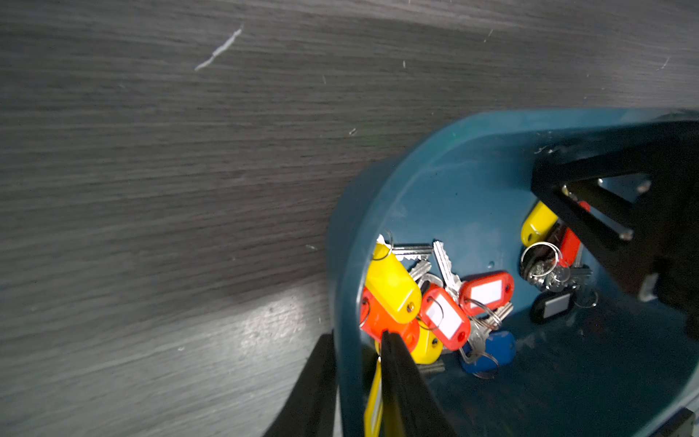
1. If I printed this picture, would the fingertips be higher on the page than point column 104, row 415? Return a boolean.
True.
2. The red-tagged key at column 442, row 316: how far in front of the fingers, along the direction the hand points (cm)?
3.2 centimetres forward.
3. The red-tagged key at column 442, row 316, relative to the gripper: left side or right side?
Right!
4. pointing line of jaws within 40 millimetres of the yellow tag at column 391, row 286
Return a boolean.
true
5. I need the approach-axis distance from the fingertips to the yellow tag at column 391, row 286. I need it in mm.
23 millimetres ahead.
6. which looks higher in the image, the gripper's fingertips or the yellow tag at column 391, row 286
The yellow tag at column 391, row 286 is higher in the image.
